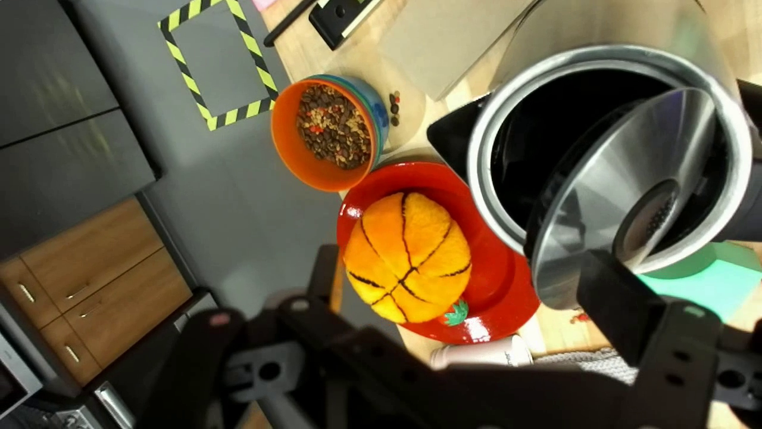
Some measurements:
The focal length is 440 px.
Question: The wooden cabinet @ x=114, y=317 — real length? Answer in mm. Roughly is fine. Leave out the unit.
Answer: 573

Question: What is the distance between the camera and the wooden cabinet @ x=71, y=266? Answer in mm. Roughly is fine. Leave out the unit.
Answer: 1969

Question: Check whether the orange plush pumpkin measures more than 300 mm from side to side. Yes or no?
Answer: no

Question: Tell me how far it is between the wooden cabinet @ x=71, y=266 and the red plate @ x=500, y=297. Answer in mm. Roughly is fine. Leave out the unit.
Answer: 2117

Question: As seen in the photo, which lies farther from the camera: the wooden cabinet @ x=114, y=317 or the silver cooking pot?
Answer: wooden cabinet

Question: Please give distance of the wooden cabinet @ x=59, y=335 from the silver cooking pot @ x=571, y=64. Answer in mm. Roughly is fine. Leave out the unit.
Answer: 2361

